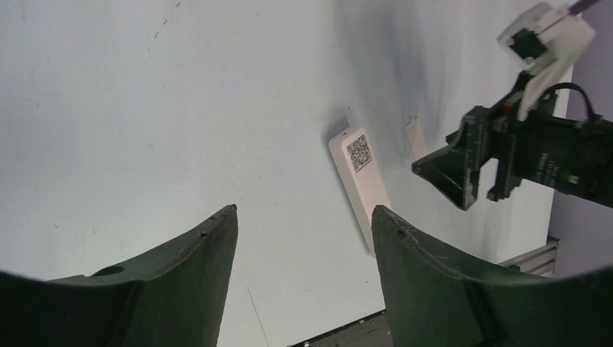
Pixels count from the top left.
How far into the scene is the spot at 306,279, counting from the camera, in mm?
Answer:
305 mm, roughly.
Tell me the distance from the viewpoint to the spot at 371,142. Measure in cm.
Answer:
Maybe 32.9 cm.
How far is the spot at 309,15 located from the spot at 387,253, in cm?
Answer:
The distance is about 22.6 cm.
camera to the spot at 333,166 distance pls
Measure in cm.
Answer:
The depth is 30.5 cm.
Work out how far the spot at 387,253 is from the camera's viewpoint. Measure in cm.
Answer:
Close to 11.8 cm.
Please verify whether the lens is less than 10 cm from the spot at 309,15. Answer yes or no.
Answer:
No.
